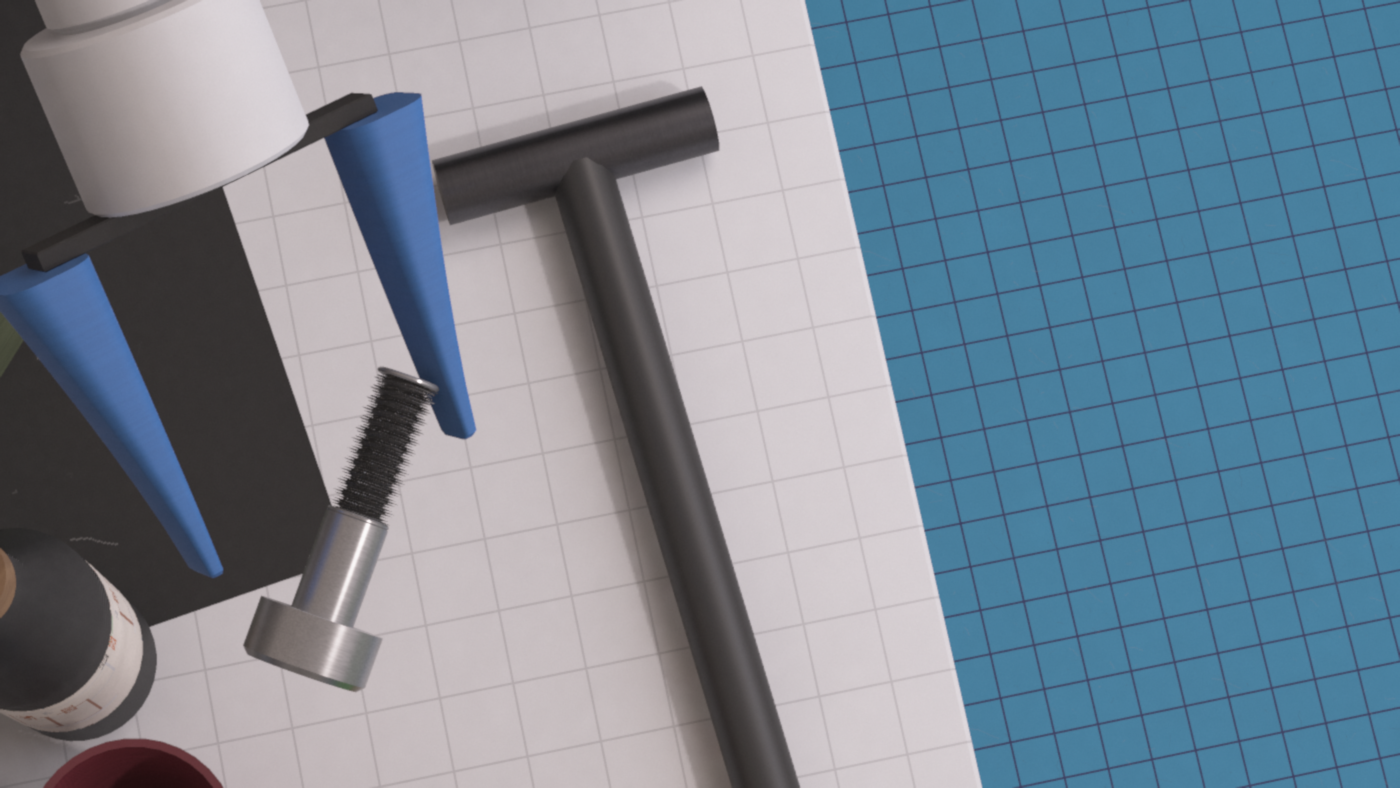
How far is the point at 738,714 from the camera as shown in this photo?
1.133m

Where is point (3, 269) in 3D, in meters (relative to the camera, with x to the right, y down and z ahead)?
(-0.273, -0.049, 1.181)

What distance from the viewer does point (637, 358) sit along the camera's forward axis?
1159mm

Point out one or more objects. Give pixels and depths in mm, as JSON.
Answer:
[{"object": "bolt", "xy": [345, 551], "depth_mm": 881}]

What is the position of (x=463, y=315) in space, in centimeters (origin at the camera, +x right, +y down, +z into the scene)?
(-9.3, -3.1, 118.5)

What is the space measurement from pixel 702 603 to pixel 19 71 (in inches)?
13.61

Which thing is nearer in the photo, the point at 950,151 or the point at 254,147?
the point at 254,147

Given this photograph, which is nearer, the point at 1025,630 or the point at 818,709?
the point at 818,709

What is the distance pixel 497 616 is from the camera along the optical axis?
1.162m

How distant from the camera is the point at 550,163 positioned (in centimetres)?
117.2

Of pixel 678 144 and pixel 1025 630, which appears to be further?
pixel 1025 630

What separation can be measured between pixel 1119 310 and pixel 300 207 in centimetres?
99.8

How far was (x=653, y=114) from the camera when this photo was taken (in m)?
1.178

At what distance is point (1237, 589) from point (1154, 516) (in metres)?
0.074

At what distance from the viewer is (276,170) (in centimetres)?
119.4

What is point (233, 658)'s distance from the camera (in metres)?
1.155

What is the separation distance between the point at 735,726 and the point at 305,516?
7.32 inches

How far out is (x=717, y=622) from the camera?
1.139 meters
